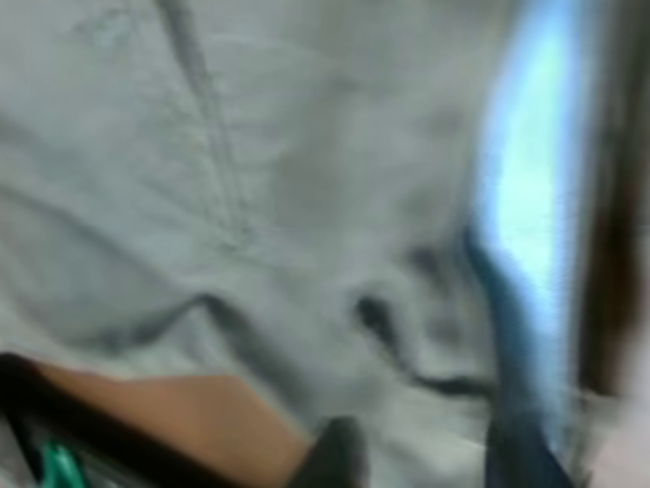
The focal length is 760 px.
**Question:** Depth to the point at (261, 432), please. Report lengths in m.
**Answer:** 0.330 m, roughly.

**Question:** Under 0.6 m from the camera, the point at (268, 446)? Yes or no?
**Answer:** yes

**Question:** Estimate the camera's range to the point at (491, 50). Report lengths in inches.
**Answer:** About 6.0 in.

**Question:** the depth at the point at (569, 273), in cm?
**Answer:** Its depth is about 17.4 cm.

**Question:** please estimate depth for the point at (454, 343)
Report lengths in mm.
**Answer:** I'd say 197 mm.

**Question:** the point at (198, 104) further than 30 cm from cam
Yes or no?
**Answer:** no

